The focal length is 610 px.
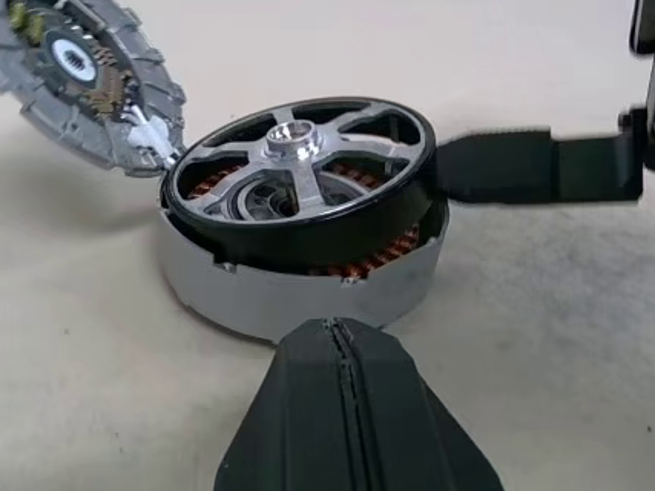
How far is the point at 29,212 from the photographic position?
0.216m

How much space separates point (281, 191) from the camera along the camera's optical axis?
17.7 cm

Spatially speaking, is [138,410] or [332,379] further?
[138,410]

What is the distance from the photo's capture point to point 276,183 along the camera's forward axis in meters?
0.178

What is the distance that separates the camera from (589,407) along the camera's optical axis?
0.166 meters

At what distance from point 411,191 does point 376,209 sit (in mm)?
13

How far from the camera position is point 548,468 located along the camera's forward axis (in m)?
0.147

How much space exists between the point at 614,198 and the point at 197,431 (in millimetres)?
121

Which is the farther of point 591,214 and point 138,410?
point 591,214

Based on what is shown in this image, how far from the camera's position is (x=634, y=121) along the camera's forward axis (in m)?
0.158

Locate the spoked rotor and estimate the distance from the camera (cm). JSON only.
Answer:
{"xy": [302, 183], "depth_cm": 17.0}

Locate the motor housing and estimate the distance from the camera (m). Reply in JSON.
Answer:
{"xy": [250, 293], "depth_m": 0.160}

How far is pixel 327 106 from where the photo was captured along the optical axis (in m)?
0.205

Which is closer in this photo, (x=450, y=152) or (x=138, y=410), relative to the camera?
(x=138, y=410)

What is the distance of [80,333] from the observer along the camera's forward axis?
167 mm

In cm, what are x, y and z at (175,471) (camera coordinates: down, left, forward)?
(5.2, 3.5, 13.4)

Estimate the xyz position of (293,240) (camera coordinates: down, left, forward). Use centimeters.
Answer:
(-0.1, 0.9, 15.5)

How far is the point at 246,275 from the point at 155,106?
0.278 feet

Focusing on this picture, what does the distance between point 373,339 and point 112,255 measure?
0.140m

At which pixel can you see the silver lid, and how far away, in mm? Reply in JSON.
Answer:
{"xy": [62, 56], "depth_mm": 184}
